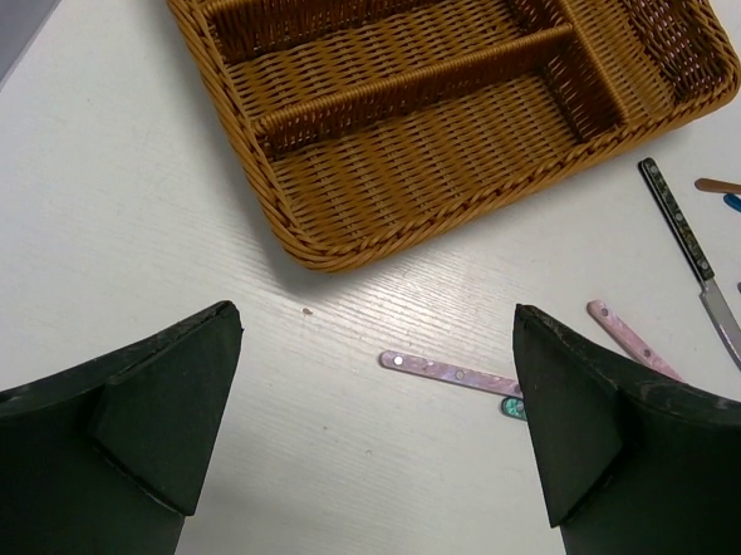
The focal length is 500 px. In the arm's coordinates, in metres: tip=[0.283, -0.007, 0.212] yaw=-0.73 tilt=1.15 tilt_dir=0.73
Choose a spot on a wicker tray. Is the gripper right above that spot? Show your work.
Wicker tray: pixel (400, 93)
Spot straight below the gripper: (315, 354)
Offset right in the picture: about 0.045 m
Offset up in the picture: about 0.176 m
Picture right, in the arm's axes = (cos(yaw), sin(yaw)) = (cos(-0.73), sin(-0.73)) = (0.745, -0.667)
Picture up, in the arm's axes = (-sin(yaw), cos(yaw)) = (0.667, 0.745)
Move = offset right * picture right + offset up * picture up = 0.045 * (0.745, -0.667) + 0.176 * (0.667, 0.745) = (0.151, 0.101) m
Target = tip + move = (0.283, -0.007) + (0.151, 0.101) = (0.434, 0.094) m
Length of the move = sqrt(0.151^2 + 0.101^2) = 0.182 m
Lined up (within 0.02 m)? 0.182 >= 0.02, so no
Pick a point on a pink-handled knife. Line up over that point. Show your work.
Pink-handled knife: pixel (598, 309)
Spot straight below the gripper: (315, 354)
Offset right in the picture: about 0.218 m
Offset up in the picture: about 0.038 m
Picture right, in the arm's axes = (cos(yaw), sin(yaw)) = (cos(-0.73), sin(-0.73)) = (0.745, -0.667)
Picture up, in the arm's axes = (-sin(yaw), cos(yaw)) = (0.667, 0.745)
Move = offset right * picture right + offset up * picture up = 0.218 * (0.745, -0.667) + 0.038 * (0.667, 0.745) = (0.188, -0.117) m
Target = tip + move = (0.283, -0.007) + (0.188, -0.117) = (0.471, -0.124) m
Length of the move = sqrt(0.188^2 + (-0.117)^2) = 0.221 m
Lined up before moving (within 0.02 m)? 0.221 >= 0.02, so no
